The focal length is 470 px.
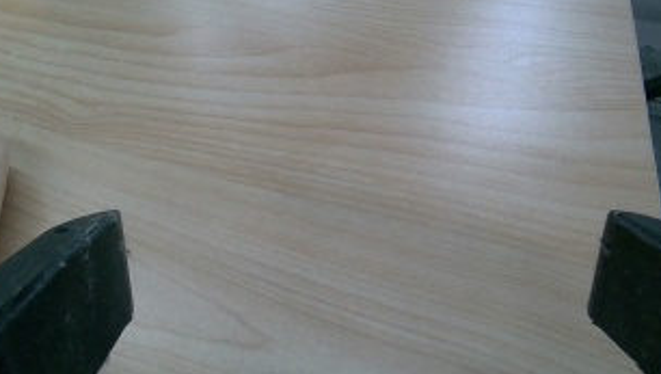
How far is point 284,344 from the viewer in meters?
0.118

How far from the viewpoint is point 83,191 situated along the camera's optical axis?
15.4 cm

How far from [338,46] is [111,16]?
0.116 m

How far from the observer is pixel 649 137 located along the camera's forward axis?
0.170 m

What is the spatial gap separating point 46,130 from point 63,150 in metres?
0.015

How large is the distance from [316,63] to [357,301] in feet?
0.373

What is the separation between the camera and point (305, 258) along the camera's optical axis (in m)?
0.136

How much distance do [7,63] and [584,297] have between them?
240 millimetres

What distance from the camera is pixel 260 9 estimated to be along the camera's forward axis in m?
0.235

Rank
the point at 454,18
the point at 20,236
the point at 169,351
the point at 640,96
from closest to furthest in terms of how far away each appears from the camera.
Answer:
the point at 169,351 < the point at 20,236 < the point at 640,96 < the point at 454,18

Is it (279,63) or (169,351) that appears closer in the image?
(169,351)

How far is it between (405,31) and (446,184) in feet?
0.316

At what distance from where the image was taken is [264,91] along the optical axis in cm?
18.9

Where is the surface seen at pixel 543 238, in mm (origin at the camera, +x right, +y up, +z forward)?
(63, -15, 140)

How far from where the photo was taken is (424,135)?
0.561ft

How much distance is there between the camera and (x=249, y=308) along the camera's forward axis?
125mm

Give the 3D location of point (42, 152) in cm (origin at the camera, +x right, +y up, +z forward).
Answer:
(-10.4, 1.2, 16.7)

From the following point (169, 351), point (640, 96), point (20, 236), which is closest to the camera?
point (169, 351)

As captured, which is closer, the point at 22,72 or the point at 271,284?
the point at 271,284

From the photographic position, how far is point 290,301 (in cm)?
12.6

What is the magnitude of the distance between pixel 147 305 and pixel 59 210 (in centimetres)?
5.0

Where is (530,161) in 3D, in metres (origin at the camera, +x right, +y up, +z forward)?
(0.068, 0.009, 0.162)
